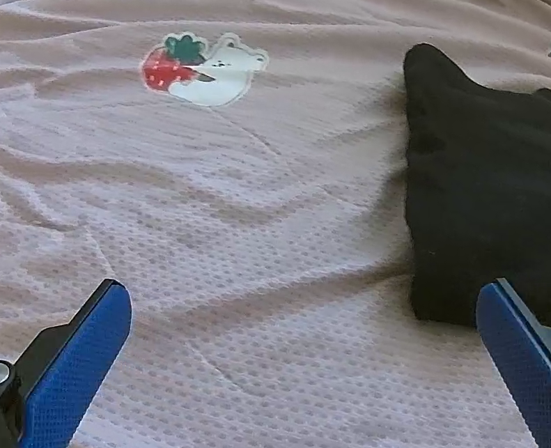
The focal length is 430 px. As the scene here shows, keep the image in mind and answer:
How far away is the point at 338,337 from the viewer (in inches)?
7.41

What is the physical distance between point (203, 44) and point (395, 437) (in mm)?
303

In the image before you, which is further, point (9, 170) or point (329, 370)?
point (9, 170)

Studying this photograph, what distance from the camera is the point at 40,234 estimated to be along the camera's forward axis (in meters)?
0.204

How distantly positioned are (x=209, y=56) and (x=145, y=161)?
0.401 feet

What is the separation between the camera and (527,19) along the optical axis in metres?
0.431

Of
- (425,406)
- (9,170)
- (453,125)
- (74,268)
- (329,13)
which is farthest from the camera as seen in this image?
(329,13)

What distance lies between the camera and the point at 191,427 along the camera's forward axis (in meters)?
0.157

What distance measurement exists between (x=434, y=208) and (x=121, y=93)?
0.733 feet

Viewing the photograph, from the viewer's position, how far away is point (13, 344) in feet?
0.540

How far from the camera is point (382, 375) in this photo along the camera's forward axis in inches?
7.06

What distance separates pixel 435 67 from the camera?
29.4 cm

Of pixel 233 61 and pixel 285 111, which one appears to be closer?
pixel 285 111

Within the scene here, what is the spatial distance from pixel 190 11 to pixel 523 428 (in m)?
0.390

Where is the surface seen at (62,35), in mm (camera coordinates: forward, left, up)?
(304, 183, 151)

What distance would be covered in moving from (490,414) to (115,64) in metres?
0.334

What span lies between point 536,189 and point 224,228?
0.634 ft

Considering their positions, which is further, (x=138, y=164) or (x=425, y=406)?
(x=138, y=164)

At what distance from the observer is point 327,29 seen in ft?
1.125

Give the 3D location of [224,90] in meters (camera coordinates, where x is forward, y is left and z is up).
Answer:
(0.297, 0.037, 0.095)

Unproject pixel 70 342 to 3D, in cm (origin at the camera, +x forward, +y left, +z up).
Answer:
(8.5, 4.5, -2.7)

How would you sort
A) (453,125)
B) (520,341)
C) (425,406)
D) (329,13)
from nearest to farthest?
(520,341), (425,406), (453,125), (329,13)

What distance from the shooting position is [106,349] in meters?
0.101
